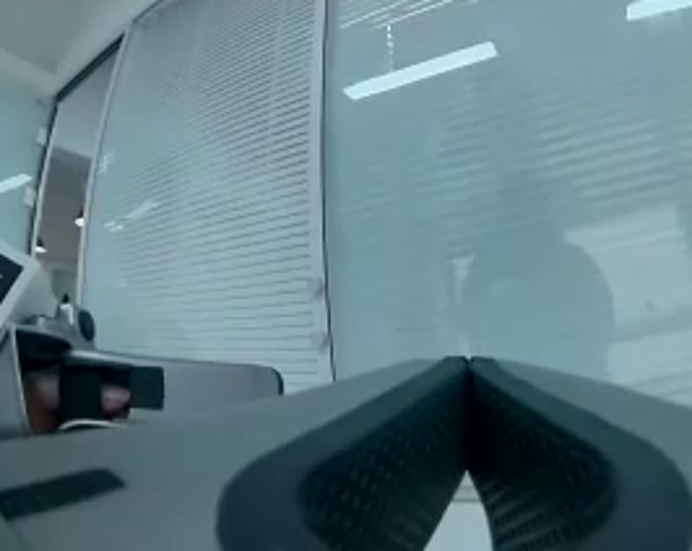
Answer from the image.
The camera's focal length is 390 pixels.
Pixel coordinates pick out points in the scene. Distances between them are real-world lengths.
**how far the spot at (630, 48) from the spot at (563, 162)**
245 mm

**checking depth order, the spot at (433, 126) or the spot at (212, 29) nearer the camera?**
the spot at (433, 126)

**Measure the spot at (537, 359) to the spot at (651, 333), straight line.**
179 mm

**depth from camera for the spot at (438, 19)**
675 mm

**What distance separates the spot at (630, 48) from the camera?**
455 mm

